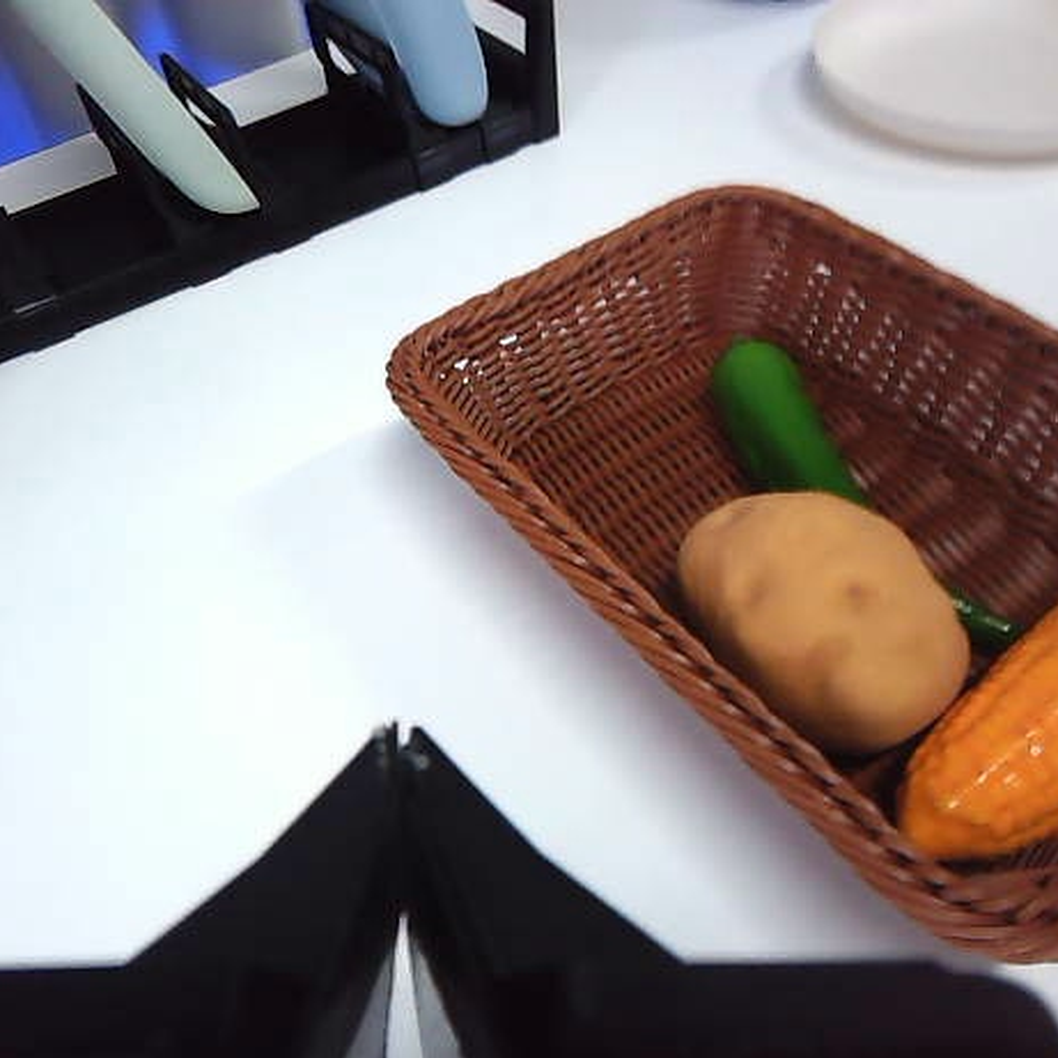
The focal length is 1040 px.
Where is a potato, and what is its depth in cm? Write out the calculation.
Pixel: (813, 597)
Edges: (723, 507), (932, 716)
Span in pixels = sqrt((932 - 723)^2 + (716 - 507)^2) = 296 px
Real span ≈ 8.5 cm
Depth = focal length * real span / span in pixels = 1040 * 8.5 / 296 = 29.9 cm
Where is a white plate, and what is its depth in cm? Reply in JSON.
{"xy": [992, 79], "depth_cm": 57.1}
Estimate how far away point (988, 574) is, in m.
0.352
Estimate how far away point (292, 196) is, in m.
0.560
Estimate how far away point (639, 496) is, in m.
0.399
